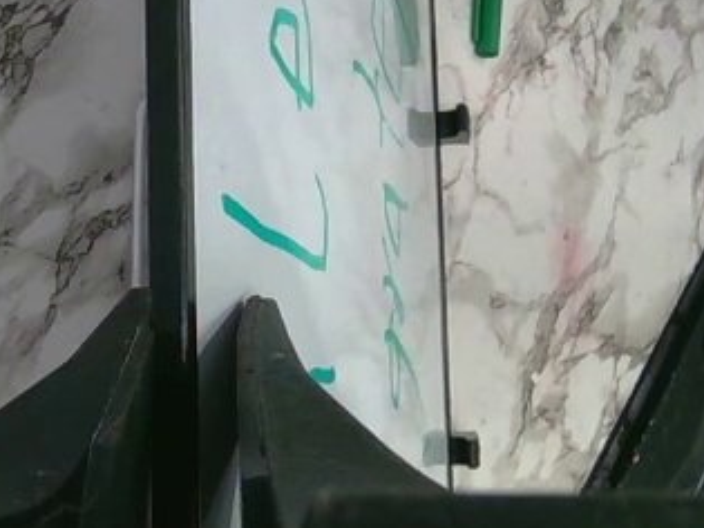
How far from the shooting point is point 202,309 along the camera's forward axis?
128 mm

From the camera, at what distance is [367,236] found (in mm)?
252

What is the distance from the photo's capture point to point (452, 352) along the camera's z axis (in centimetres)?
44.9

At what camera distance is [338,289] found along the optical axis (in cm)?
21.8

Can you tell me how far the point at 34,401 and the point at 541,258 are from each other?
42.7 cm

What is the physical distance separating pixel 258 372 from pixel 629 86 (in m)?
0.500

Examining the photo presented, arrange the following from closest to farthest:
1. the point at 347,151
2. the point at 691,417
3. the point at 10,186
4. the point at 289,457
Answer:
the point at 289,457, the point at 347,151, the point at 10,186, the point at 691,417

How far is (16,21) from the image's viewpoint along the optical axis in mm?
297

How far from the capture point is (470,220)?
0.458 metres

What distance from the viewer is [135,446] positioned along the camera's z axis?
10.2 centimetres

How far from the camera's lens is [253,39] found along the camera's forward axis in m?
0.162

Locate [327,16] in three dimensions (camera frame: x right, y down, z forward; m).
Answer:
(-0.006, -0.063, 0.220)

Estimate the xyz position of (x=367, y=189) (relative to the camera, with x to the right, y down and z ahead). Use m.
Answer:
(0.004, -0.022, 0.256)

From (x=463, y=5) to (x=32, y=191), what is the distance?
0.256m

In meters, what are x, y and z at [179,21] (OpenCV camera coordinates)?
(-0.025, -0.035, 0.124)

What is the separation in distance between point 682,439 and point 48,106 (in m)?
0.448

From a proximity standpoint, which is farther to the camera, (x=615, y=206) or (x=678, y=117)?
(x=678, y=117)

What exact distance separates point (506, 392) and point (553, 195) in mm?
113

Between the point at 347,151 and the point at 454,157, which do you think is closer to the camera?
the point at 347,151

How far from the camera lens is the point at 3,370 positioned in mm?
296

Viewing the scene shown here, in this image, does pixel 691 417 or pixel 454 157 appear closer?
pixel 454 157

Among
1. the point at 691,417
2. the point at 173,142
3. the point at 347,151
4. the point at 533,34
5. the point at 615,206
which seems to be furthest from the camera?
the point at 691,417

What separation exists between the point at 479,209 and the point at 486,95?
60mm
